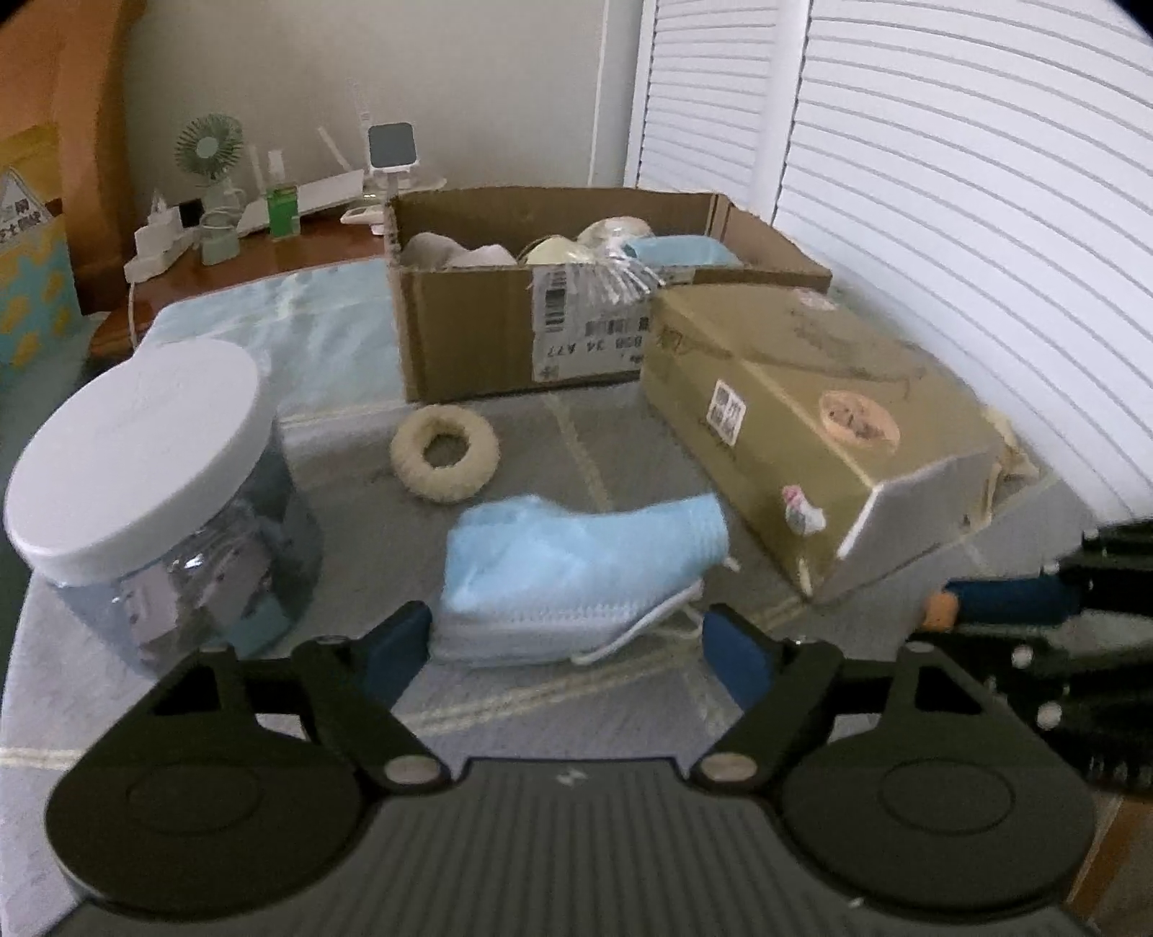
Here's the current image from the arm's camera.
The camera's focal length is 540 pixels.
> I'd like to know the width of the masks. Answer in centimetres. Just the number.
4
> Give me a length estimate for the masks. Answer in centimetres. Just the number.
7
